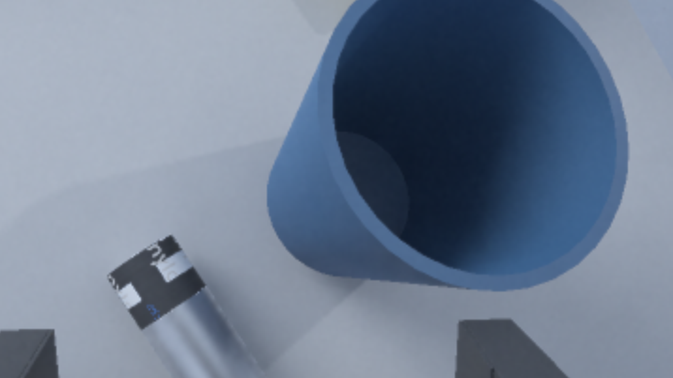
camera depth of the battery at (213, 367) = 17 cm
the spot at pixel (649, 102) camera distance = 27 cm
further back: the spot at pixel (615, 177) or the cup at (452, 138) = the cup at (452, 138)
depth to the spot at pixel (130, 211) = 20 cm
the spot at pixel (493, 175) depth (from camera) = 19 cm
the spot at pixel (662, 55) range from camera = 127 cm
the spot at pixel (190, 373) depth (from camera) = 17 cm
